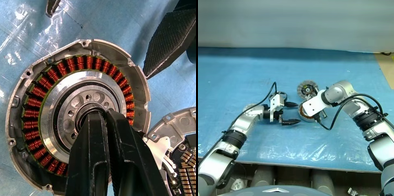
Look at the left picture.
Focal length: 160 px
Range to pixel x=182, y=135?
A) 6 cm
B) 11 cm
Answer:
B
Please tell me the depth of pixel x=111, y=46 as seen from the camera.
A) 6 cm
B) 9 cm
C) 15 cm
Answer:
B
I need the depth offset of pixel x=191, y=84 relative to pixel x=97, y=108, please.
A) 13 cm
B) 3 cm
C) 6 cm
Answer:
A
How far away from the viewer does pixel x=132, y=94 sit?
A) 6 cm
B) 12 cm
Answer:
B
Which of the two, pixel x=61, y=98 or pixel x=119, y=42, is further from the camera?
A) pixel x=61, y=98
B) pixel x=119, y=42
Answer:
B
